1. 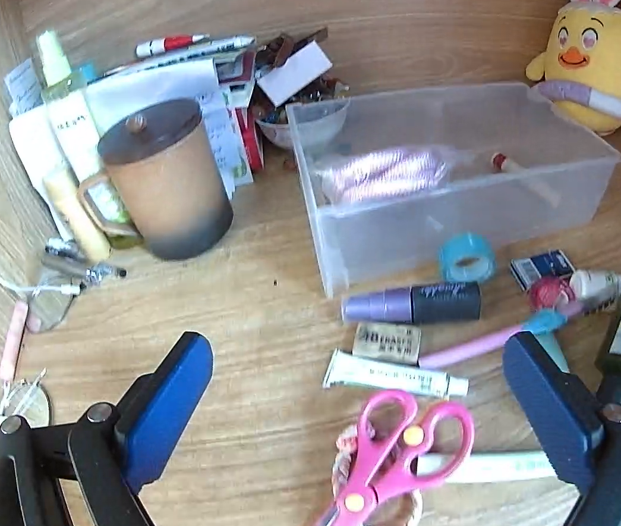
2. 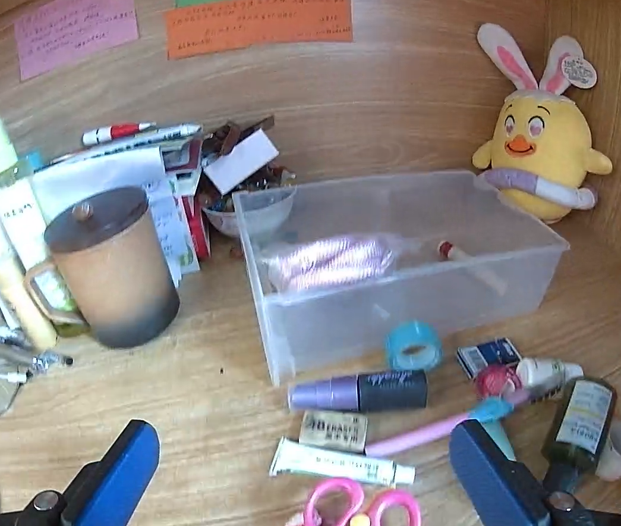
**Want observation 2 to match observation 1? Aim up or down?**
Down

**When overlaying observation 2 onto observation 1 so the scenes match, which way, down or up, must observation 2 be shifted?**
Up

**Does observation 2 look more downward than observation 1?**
No

